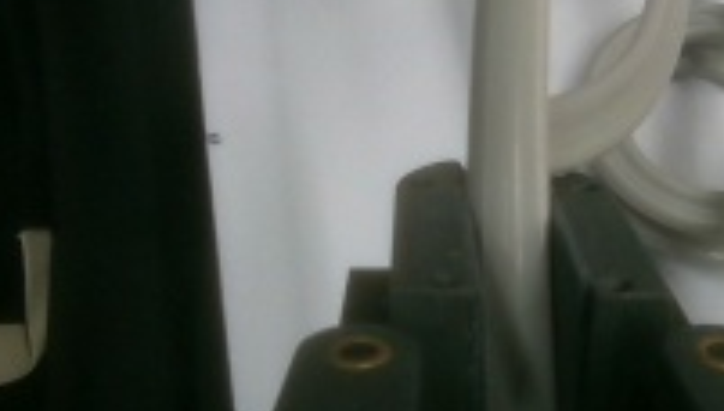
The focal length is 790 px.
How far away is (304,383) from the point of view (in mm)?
67

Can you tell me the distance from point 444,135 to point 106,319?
10.2 centimetres

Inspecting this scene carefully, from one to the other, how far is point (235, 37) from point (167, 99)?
32 mm

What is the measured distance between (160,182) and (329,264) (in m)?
0.061

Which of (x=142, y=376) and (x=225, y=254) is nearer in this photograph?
(x=225, y=254)

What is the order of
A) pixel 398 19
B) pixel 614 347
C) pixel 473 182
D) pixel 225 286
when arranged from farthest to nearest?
pixel 398 19 > pixel 225 286 > pixel 473 182 > pixel 614 347

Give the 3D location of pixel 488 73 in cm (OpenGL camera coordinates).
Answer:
(1.7, 1.8, -10.4)

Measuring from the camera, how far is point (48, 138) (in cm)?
22.6

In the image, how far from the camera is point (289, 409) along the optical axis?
6.4 centimetres

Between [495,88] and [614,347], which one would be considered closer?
[614,347]

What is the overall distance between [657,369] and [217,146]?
5.49 inches

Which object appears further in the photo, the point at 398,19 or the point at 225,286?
the point at 398,19

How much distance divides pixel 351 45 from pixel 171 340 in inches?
3.51

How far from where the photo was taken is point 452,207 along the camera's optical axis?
9.5 cm

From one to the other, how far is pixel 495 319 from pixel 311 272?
98 millimetres

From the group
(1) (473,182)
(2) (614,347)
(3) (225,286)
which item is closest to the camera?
(2) (614,347)

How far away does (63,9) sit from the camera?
0.777ft

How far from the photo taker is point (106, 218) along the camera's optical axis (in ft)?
0.720

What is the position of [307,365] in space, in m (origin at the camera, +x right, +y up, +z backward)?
(-0.005, -0.014, -0.070)

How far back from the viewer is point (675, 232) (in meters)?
0.184

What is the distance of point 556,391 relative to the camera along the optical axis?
8.5 centimetres

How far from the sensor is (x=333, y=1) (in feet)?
0.673

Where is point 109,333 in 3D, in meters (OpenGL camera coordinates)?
(-0.066, -0.034, -0.214)
